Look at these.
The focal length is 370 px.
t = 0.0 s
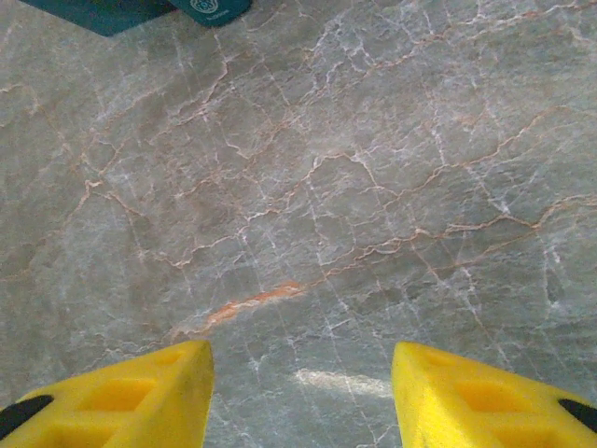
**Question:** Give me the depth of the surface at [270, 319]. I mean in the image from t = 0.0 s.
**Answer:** 148 mm.

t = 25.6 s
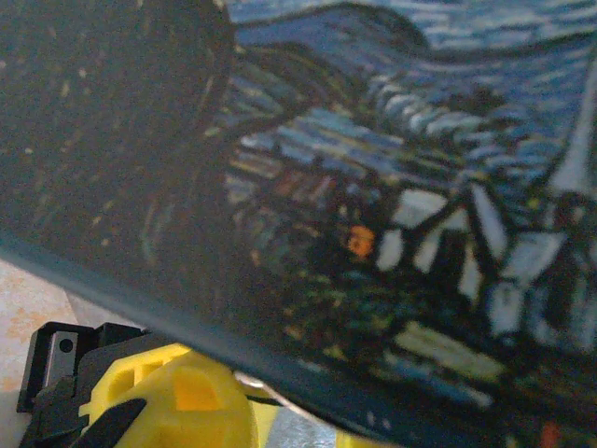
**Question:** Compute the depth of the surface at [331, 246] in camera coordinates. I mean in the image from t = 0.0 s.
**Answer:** 134 mm.

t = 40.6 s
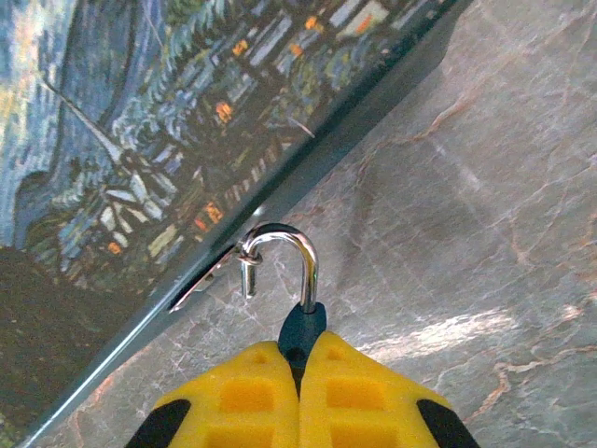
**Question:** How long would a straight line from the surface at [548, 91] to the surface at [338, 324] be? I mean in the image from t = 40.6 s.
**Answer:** 106 mm.

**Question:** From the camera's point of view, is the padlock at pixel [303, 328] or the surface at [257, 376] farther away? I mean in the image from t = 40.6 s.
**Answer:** The padlock at pixel [303, 328].

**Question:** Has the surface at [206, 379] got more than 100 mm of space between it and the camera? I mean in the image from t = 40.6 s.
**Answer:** No.

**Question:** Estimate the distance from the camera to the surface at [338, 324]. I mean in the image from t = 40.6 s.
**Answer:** 144 mm.

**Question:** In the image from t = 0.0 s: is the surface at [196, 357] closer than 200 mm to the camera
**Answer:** Yes.

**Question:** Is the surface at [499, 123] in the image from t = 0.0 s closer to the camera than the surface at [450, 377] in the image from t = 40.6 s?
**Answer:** Yes.

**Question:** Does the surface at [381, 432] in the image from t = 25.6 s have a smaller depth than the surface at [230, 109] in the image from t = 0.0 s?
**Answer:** Yes.

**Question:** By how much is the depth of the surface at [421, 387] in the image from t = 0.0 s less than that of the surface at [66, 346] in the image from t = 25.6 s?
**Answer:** 87 mm.

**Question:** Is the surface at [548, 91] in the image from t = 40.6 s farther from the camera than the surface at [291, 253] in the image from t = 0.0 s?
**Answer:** No.

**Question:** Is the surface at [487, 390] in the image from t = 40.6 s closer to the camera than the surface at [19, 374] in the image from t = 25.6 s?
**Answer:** Yes.

